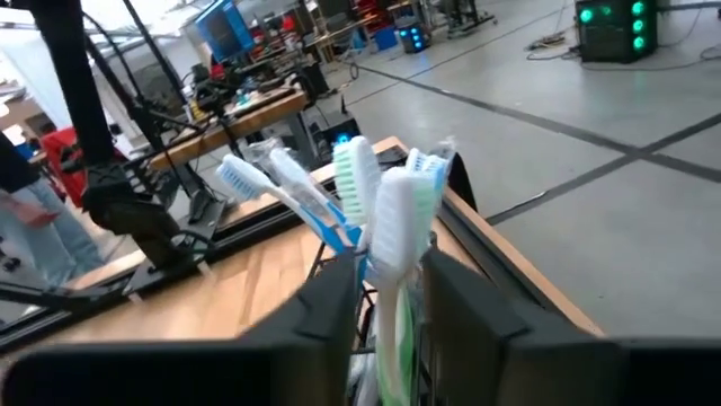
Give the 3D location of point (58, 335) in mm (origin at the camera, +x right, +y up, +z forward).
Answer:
(-426, -192, 512)

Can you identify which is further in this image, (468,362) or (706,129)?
(706,129)

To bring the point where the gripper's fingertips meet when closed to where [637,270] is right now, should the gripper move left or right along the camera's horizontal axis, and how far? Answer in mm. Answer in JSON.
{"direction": "right", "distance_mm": 923}

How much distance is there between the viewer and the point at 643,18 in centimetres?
252.8

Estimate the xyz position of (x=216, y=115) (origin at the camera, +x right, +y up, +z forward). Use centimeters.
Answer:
(-67.8, 40.1, 173.6)

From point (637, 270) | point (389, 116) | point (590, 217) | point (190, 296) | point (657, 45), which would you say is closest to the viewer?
point (190, 296)

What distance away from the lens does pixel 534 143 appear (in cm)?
219.5

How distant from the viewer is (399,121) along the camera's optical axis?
350.4cm

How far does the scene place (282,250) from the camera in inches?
18.84

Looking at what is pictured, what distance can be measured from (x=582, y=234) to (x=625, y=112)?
3.687 feet

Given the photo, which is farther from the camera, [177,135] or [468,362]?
[177,135]

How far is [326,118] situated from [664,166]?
6.272ft

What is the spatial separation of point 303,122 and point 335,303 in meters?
1.830

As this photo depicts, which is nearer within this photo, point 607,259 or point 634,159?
point 607,259

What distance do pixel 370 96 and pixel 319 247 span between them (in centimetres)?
454.0

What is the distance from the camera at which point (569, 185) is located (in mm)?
1722

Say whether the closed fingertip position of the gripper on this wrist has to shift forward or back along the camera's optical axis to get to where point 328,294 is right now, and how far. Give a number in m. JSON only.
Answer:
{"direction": "back", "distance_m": 0.037}

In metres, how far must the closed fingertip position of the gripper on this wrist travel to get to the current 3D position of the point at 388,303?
0.015

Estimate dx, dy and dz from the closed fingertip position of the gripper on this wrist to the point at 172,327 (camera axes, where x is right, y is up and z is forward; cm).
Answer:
(-22.6, -13.0, 31.1)

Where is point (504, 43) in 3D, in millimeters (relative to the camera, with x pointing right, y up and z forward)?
(1774, 1906, 4430)

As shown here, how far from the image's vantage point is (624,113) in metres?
2.096

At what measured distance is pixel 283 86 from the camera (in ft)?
7.326

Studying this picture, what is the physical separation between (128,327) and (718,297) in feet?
4.773

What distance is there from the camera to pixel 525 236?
5.091 feet

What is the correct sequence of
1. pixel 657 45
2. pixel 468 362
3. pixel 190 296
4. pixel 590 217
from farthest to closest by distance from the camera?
pixel 657 45 → pixel 590 217 → pixel 190 296 → pixel 468 362

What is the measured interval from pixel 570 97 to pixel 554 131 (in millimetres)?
524

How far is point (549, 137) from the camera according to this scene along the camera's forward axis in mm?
2190
